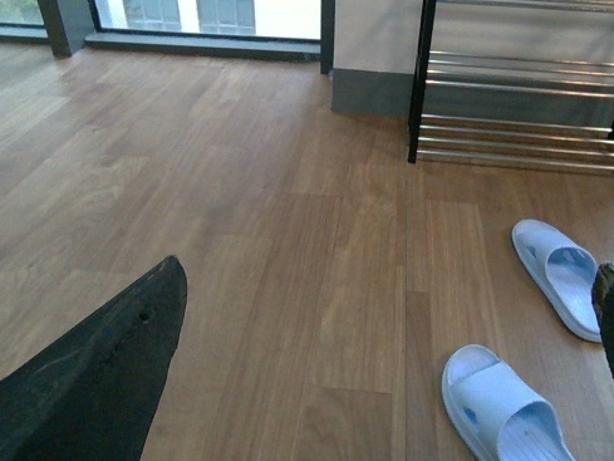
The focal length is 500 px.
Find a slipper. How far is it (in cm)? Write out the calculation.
Position in the image: (561, 268)
Opposite edges: (544, 292), (593, 259)
Span in the image = √((593 − 544)² + (292 − 259)²) = 59 px
True span ≈ 9.7 cm
Distance = focal length × true span ÷ span in the image = 500 × 9.7 ÷ 59 = 82.2 cm
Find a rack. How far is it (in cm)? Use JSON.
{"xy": [438, 137], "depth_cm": 118.7}
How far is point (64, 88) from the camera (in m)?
1.436
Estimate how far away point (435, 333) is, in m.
0.706
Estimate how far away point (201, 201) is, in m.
0.963
